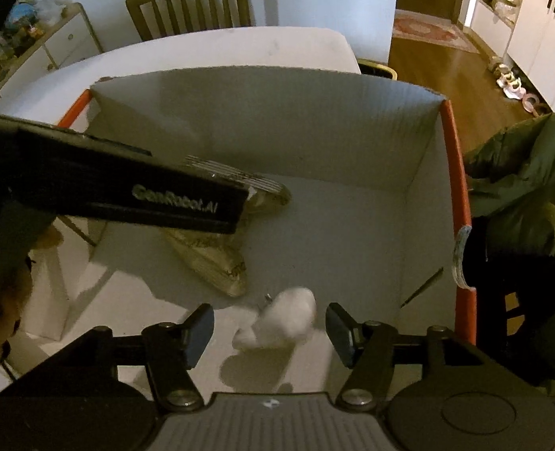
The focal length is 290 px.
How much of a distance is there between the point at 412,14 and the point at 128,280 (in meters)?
2.77

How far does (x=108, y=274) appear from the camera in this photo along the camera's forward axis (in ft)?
0.76

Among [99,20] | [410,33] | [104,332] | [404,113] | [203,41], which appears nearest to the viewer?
[104,332]

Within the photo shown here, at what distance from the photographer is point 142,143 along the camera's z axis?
252 mm

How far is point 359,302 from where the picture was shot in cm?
20.5

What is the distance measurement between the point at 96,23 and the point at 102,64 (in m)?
0.67

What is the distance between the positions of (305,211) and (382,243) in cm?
6.7

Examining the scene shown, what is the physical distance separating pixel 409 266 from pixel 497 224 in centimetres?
40.9

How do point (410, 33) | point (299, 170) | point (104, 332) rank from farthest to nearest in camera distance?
point (410, 33) → point (299, 170) → point (104, 332)

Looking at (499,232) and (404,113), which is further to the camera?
(499,232)

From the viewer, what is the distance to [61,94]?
1.438 feet

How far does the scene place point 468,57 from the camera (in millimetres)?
1556

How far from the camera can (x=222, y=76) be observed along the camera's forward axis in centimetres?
18.6

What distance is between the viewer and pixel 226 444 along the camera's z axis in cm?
4.1

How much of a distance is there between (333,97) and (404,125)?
5.3cm

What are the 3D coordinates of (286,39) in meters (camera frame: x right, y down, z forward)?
(0.016, -0.290, 0.401)

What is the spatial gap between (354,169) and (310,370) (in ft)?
0.52

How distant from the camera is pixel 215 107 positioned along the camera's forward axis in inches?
8.28

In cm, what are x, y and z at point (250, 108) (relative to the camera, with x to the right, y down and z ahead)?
(-1.9, -8.5, 20.7)

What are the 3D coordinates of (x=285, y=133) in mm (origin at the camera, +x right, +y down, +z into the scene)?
(6, -70, 220)

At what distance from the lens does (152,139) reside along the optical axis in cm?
24.7

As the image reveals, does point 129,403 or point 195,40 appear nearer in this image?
point 129,403

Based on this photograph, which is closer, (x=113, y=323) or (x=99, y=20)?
(x=113, y=323)
